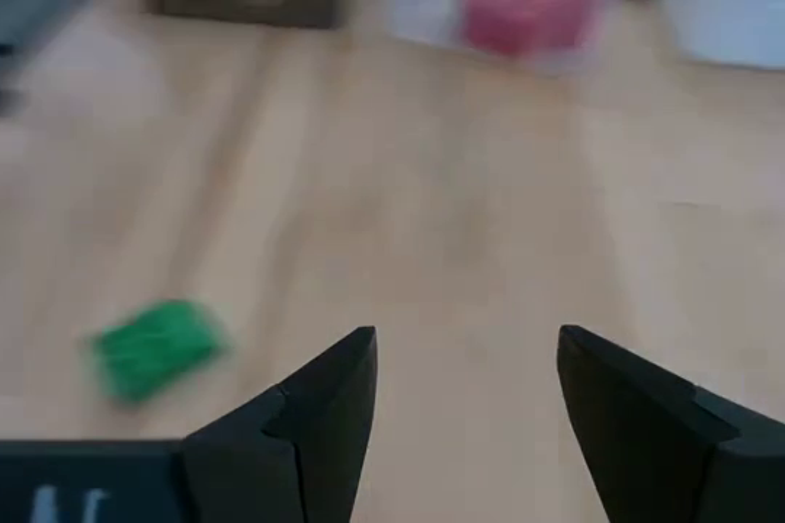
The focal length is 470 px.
1. Side of the green block with respect to the end effector: left or right?
Left
2. Estimate the distance between the camera and the green block. Answer in millimetres.
193 millimeters
